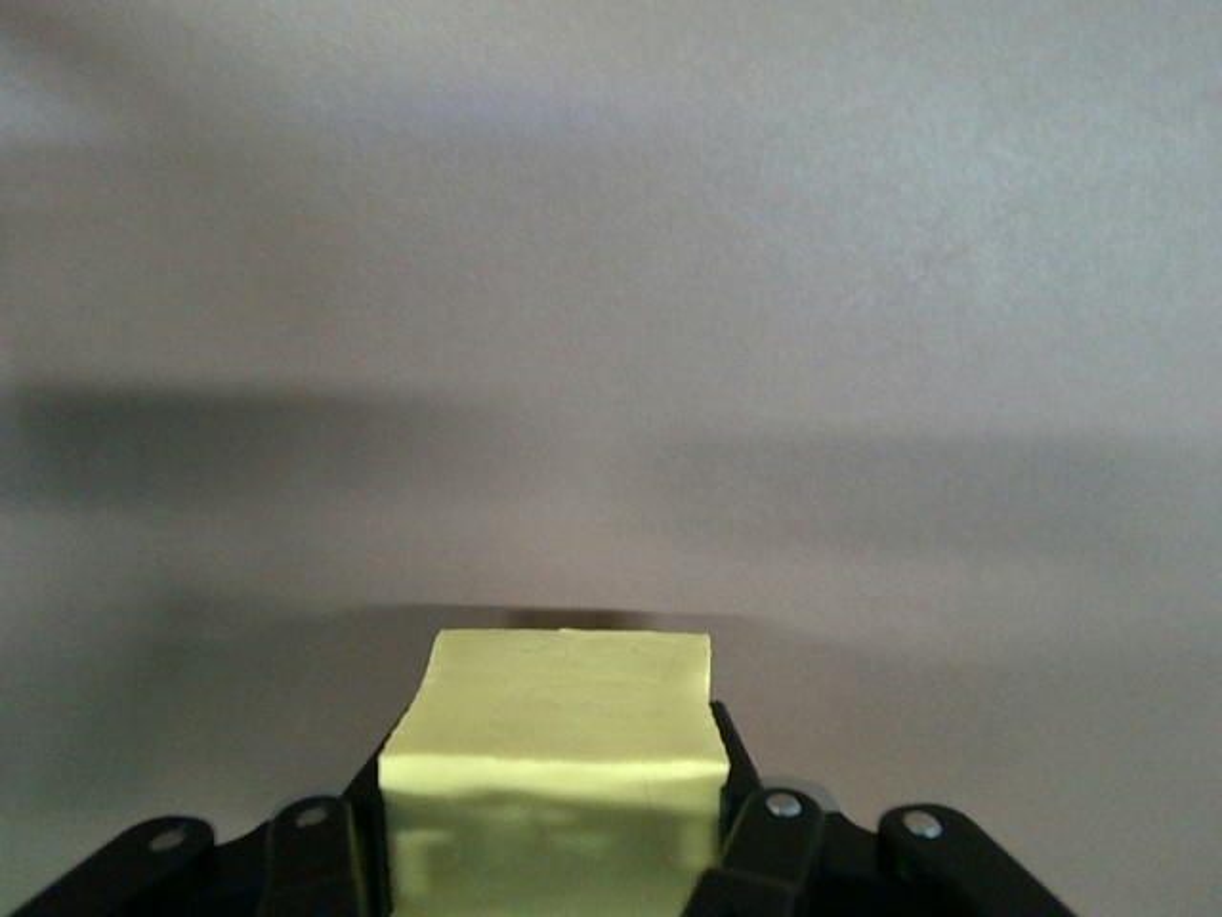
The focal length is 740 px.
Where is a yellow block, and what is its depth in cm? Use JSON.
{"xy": [554, 768], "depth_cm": 12.1}
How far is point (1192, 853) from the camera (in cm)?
22.4
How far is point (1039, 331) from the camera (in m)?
0.19
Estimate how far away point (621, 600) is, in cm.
20.5
